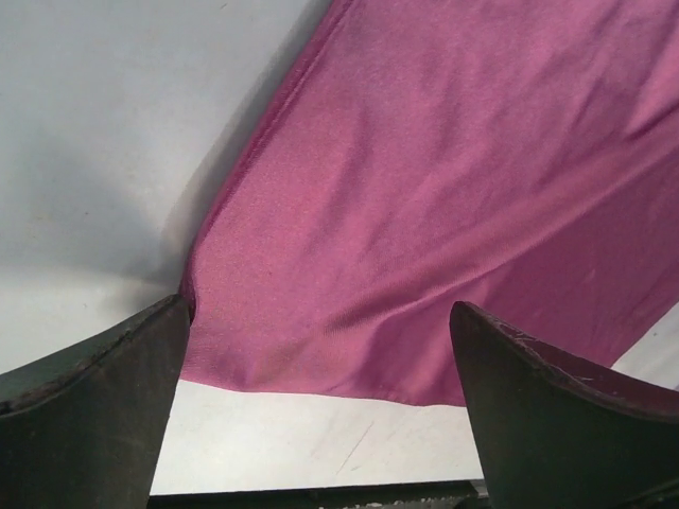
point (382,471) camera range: 36.7 cm
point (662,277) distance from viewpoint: 38.5 cm
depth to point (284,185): 15.0 cm
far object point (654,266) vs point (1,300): point (654,266)
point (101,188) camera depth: 12.2 cm
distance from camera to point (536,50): 16.6 cm
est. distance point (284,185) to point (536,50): 10.4 cm
